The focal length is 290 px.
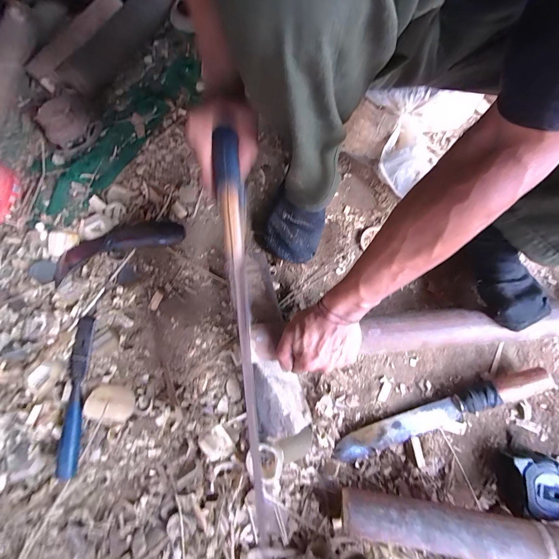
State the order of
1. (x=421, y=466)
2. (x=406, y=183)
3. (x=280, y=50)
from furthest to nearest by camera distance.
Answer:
(x=406, y=183), (x=421, y=466), (x=280, y=50)

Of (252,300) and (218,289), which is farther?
(218,289)

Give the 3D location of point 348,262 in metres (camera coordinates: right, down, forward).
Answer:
(0.119, -0.029, 0.511)

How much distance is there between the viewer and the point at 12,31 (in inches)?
20.35

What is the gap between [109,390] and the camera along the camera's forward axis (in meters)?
0.455

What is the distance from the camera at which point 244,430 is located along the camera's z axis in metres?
0.446

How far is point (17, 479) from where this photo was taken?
1.405 ft

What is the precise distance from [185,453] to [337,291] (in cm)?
34.1

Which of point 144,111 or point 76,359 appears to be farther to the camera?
point 144,111

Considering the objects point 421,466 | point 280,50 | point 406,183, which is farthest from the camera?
point 406,183

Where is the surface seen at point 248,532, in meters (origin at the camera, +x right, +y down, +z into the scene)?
(-0.044, 0.359, 0.418)

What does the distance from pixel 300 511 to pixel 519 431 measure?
0.359 metres

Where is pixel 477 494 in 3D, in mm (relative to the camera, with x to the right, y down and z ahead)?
(299, 323, 443)

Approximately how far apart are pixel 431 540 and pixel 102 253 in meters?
0.641

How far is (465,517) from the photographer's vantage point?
15.45 inches

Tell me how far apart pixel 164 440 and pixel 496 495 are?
1.669ft

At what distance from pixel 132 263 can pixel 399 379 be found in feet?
1.587

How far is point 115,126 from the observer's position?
53.2 centimetres

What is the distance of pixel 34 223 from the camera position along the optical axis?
1.623 feet

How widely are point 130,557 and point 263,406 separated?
0.280 metres

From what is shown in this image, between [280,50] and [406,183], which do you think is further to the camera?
[406,183]

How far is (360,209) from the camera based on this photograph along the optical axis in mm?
533

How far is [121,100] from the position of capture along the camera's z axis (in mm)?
556
